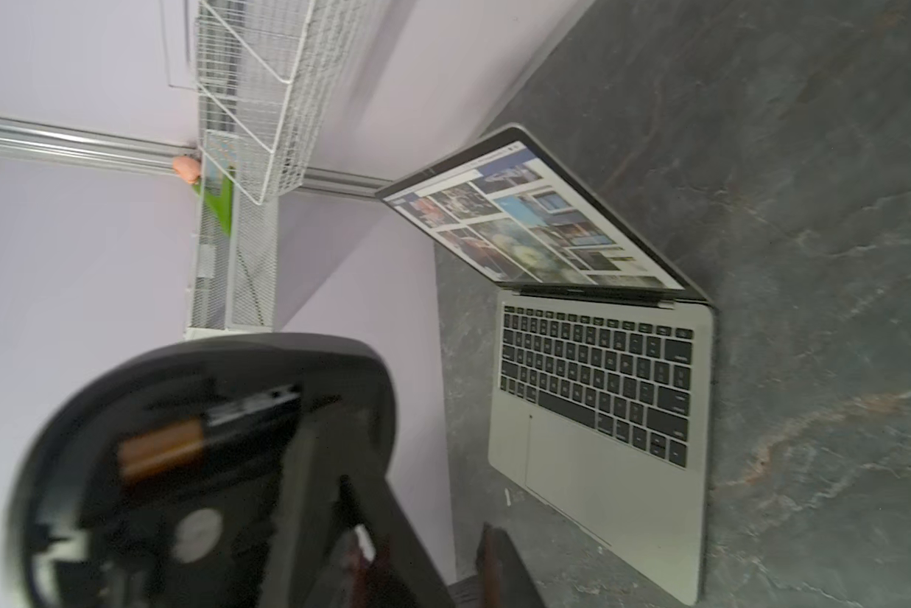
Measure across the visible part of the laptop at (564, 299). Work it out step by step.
Physical span: about 36.1 cm
Edge pixels: (494, 132), (691, 603)
Apparent span = sqrt((691 - 494)^2 + (603 - 132)^2) = 511 px
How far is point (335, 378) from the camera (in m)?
0.130
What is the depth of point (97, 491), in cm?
9.0
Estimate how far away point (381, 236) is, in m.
0.914
